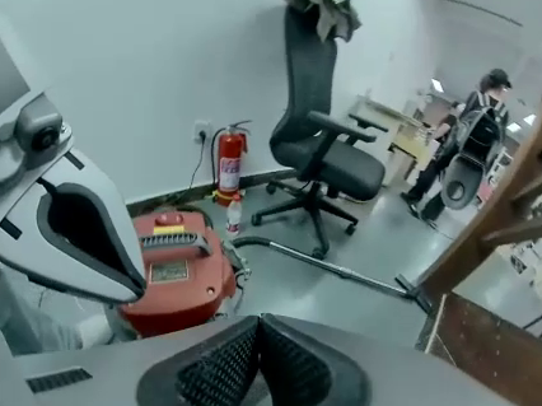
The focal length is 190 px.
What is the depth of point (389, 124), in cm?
111.5
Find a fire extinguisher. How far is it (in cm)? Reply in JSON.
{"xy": [234, 135], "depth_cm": 95.2}
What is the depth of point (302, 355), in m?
0.070
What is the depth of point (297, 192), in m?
1.190
